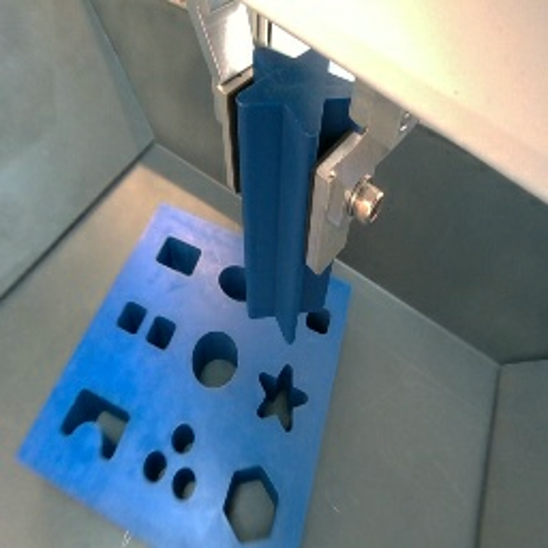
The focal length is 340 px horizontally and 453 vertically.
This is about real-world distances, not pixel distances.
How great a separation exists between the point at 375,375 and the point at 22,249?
1.385 feet

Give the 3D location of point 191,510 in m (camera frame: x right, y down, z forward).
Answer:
(-0.059, 0.137, 0.256)

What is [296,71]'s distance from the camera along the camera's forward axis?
0.13 meters

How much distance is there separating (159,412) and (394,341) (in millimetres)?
260

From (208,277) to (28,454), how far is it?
18.8 cm

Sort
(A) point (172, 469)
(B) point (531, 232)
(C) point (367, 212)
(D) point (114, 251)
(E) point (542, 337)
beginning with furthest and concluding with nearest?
1. (D) point (114, 251)
2. (E) point (542, 337)
3. (B) point (531, 232)
4. (A) point (172, 469)
5. (C) point (367, 212)

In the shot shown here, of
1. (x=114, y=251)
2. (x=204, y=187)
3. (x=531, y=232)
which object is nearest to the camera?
(x=531, y=232)

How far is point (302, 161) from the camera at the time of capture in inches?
4.33

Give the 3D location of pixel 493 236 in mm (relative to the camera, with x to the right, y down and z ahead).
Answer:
(218, -27, 320)

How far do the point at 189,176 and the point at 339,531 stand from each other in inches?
14.81

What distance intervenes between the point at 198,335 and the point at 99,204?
0.772ft

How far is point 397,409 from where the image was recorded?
13.74 inches

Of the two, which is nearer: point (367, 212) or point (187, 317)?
point (367, 212)

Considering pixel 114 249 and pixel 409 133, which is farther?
pixel 114 249

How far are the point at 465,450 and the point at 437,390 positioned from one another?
1.94 inches

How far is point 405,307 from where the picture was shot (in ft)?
1.33

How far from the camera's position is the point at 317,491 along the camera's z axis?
31.2 centimetres

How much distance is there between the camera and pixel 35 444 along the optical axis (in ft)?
0.89

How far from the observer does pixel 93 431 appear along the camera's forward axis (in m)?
0.28

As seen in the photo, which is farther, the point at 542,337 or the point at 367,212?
the point at 542,337

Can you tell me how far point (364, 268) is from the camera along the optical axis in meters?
0.41

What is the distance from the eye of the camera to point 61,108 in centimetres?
42.6

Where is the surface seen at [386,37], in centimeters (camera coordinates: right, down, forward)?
(2.4, -3.6, 6.8)
